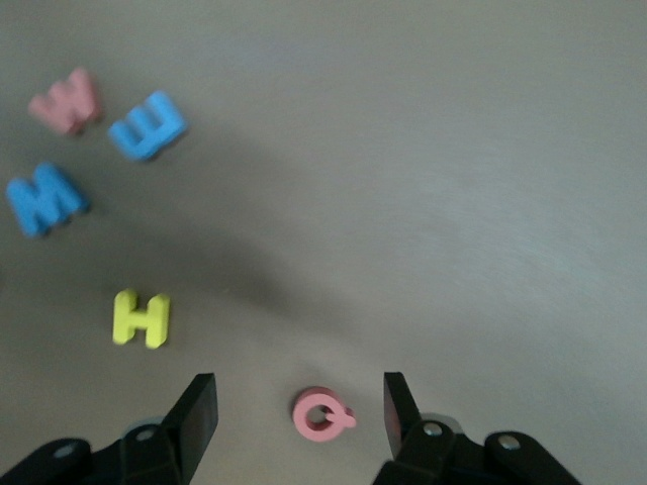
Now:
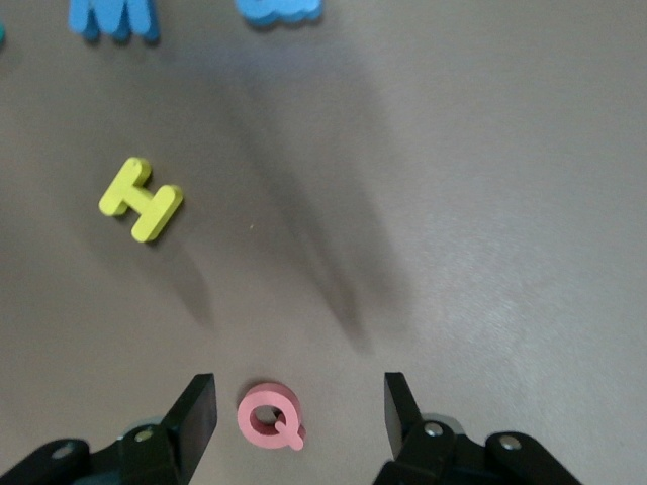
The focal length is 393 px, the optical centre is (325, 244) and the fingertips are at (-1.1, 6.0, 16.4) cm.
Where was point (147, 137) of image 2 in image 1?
[119, 274]
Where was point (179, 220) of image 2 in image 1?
[175, 316]
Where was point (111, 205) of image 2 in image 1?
[122, 334]
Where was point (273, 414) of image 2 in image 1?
[322, 412]
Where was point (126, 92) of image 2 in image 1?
[88, 252]
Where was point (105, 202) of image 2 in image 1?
[117, 335]
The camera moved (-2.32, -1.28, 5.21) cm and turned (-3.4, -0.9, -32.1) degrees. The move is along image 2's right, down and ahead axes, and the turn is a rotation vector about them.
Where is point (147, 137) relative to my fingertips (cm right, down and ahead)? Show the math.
Match in image 1: (119, 274)
Lens distortion: small
Corrected for the turn = (119, 274) rotated by (3.4, 0.9, 32.1) degrees = (147, 140)
Shift in y = 140 - 137 = 3 px, too small to triangulate
Estimated depth ~ 18.8 cm
Right of the camera = (x - centre x) * depth / focal length = (147 - 325) * 18.8 / 393 = -8.5 cm
Down from the camera = (y - centre y) * depth / focal length = (137 - 244) * 18.8 / 393 = -5.1 cm
Offset = (right, down, depth) - fingertips = (-8.5, -5.1, 18.8) - (-1.1, 6.0, 16.4) = (-7.4, -11.1, 2.4) cm
Would closing now pinch that exact spot? no
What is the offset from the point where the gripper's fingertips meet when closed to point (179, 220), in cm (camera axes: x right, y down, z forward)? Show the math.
Match in image 1: (175, 316)
Lens distortion: small
Corrected for the turn = (175, 316) rotated by (3.4, 0.9, 32.1) degrees = (173, 205)
Shift in y = 205 - 220 = -15 px
Pixels from centre = 205 - 244 = -39 px
Depth = (focal length * move down - pixels from centre * move ahead) / shift = (393 * (-1.28) - (-39) * 5.21) / (-15) = (-503.04 - (-203.19)) / (-15) = -299.85 / (-15) = 20.0 cm
Right of the camera = (x - centre x) * depth / focal length = (179 - 325) * 20.0 / 393 = -7.4 cm
Down from the camera = (y - centre y) * depth / focal length = (220 - 244) * 20.0 / 393 = -1.2 cm
Offset = (right, down, depth) - fingertips = (-7.4, -1.2, 20.0) - (-1.1, 6.0, 16.4) = (-6.3, -7.2, 3.6) cm
Would closing now pinch that exact spot? no
